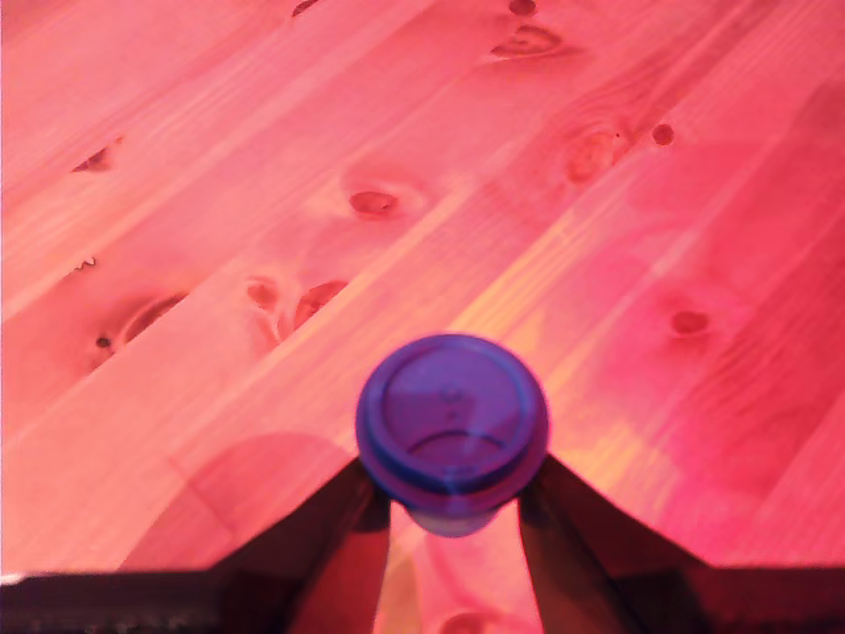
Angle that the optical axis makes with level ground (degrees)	67 degrees
